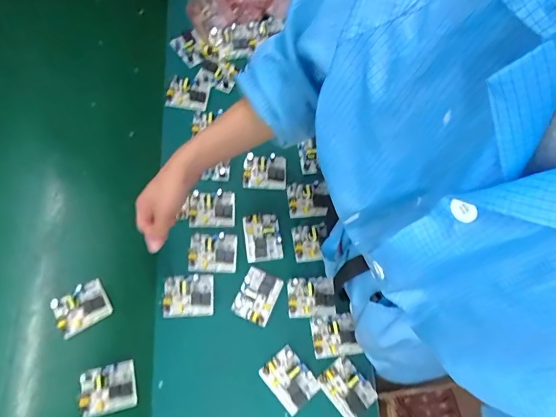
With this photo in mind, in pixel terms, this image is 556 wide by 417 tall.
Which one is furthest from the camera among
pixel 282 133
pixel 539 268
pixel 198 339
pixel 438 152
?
pixel 198 339

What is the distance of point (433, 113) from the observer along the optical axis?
283 millimetres

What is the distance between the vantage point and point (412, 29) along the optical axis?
0.828 feet

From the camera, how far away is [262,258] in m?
0.688

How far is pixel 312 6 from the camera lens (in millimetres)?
375

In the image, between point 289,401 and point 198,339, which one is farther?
point 198,339

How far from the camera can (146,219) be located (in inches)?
21.41

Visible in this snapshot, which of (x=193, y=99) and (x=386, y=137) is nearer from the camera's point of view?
(x=386, y=137)

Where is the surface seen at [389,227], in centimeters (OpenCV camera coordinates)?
(11.1, 1.9, 39.1)

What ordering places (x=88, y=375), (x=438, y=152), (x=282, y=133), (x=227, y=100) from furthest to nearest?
(x=227, y=100)
(x=88, y=375)
(x=282, y=133)
(x=438, y=152)

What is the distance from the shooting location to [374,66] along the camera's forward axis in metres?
0.284

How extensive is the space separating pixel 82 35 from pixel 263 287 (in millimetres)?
949

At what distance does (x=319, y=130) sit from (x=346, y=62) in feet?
0.223

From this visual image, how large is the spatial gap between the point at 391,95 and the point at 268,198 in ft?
1.571

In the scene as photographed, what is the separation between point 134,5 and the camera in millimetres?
1058

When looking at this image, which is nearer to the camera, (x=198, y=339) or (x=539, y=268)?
(x=539, y=268)

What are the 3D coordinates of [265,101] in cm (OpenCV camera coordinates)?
(-1.6, -12.8, 46.5)

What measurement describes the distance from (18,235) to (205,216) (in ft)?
1.566

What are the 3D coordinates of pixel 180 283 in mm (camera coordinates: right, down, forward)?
(-162, 124, 648)

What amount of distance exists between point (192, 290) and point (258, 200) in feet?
0.667

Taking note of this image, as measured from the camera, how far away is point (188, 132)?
0.825 meters

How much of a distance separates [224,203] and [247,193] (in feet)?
0.159

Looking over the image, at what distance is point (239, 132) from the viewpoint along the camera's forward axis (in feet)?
1.646
